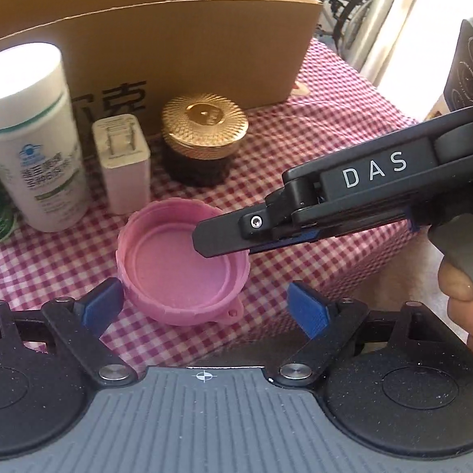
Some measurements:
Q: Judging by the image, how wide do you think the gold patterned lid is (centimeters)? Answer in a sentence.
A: The breadth of the gold patterned lid is about 5.2 cm.
